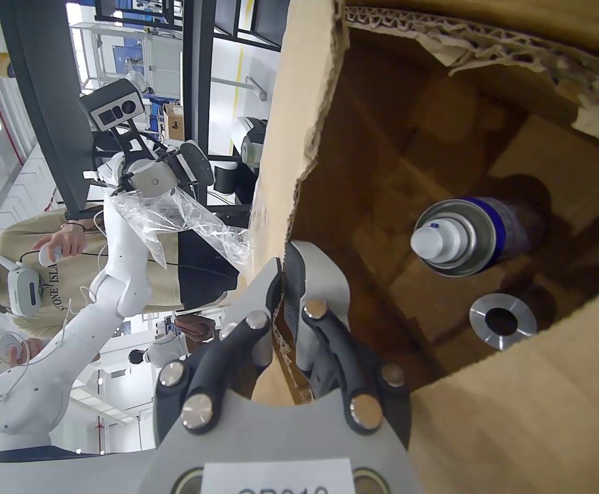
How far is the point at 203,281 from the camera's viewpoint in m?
0.805

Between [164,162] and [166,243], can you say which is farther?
[166,243]

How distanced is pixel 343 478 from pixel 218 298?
896 mm

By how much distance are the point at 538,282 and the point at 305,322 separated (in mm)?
154

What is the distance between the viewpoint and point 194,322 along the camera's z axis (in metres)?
1.146

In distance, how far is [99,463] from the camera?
0.346 metres

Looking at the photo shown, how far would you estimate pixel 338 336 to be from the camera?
72mm

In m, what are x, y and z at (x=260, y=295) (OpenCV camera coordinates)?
(-0.013, 0.021, 0.094)

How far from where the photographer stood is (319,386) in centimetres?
7.6

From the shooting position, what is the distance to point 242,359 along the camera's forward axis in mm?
72

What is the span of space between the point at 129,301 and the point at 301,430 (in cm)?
61.0

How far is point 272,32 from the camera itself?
3.762ft

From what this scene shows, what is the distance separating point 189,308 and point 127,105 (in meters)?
0.676

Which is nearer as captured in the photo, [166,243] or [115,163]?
[115,163]

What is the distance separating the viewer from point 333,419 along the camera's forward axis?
0.189 ft

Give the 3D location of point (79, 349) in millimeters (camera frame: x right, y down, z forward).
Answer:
(-439, 216, 446)

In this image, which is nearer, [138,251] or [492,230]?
[492,230]

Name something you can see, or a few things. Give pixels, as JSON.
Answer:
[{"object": "can", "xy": [461, 243]}, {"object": "metal ring", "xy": [502, 321]}]
